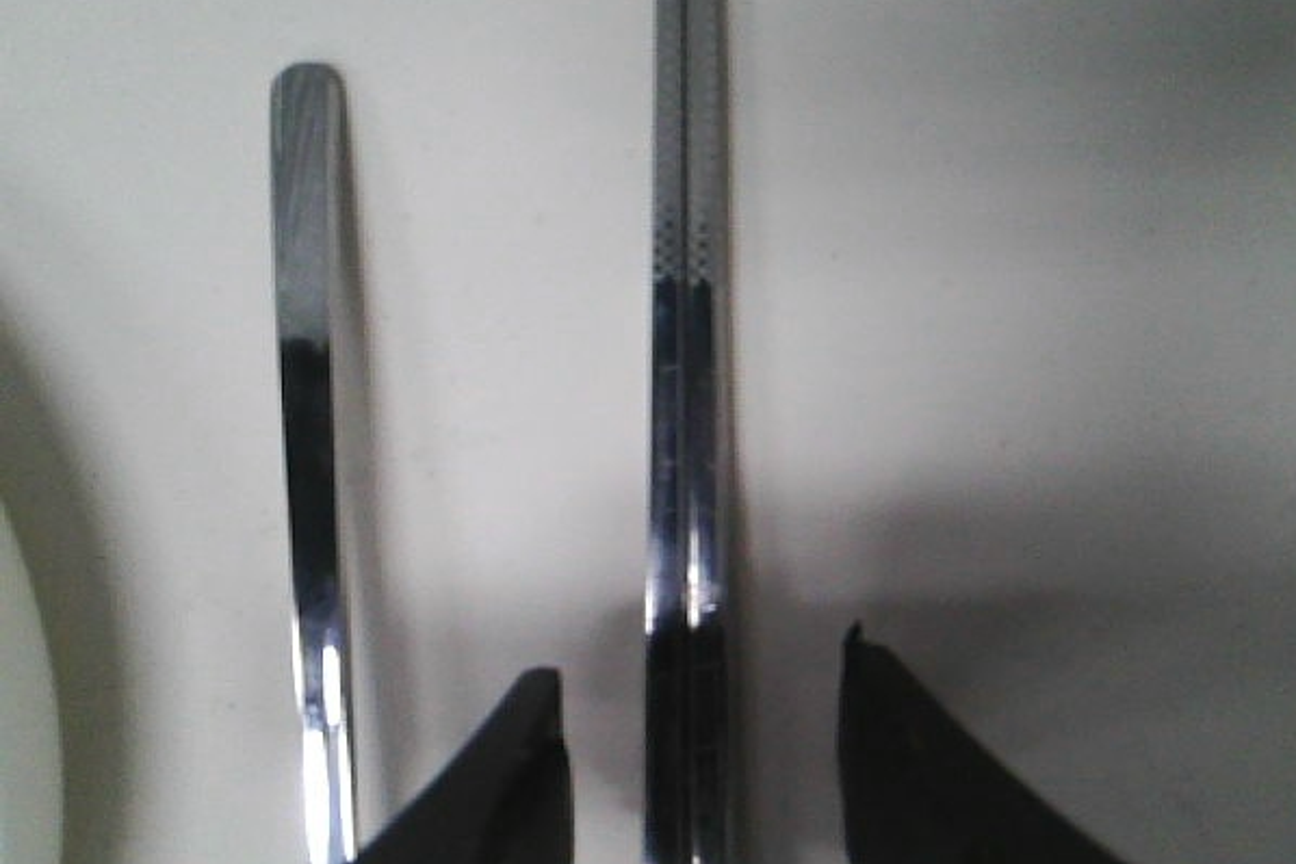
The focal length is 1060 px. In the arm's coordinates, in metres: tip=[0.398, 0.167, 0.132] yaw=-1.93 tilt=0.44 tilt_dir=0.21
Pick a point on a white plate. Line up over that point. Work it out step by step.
White plate: at (31, 763)
Going straight down, the gripper lands at: (737, 714)
Gap right in the image ≈ -0.093 m
Gap up in the image ≈ -0.008 m
Image right, in the arm's axes = (cos(yaw), sin(yaw)) = (cos(-1.93), sin(-1.93)) = (-0.352, -0.936)
Image up, in the arm's axes = (-sin(yaw), cos(yaw)) = (0.936, -0.352)
Move = gap right × image right + gap up × image up = -0.093 × (-0.352, -0.936) + (-0.008) × (0.936, -0.352) = (0.025, 0.090) m
New position = tip + move = (0.398, 0.167) + (0.025, 0.090) = (0.423, 0.257) m
Length of the move = √(0.025² + 0.090²) = 0.093 m
Lined up before the move (within 0.02 m)? 0.093 ≥ 0.02, so no
